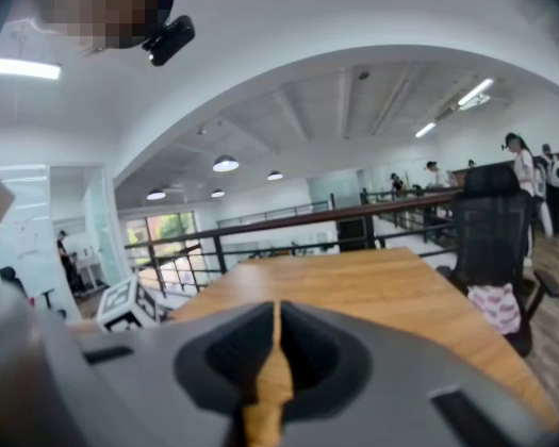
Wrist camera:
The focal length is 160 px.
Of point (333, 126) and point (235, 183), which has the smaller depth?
Point (333, 126)

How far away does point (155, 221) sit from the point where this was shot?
531 centimeters

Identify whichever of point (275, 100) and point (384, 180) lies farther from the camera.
Point (384, 180)

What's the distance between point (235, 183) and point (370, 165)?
596 centimeters

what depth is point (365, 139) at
573 centimeters

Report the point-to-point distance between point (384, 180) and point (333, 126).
297 centimeters

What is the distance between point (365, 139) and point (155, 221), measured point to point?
902 centimeters

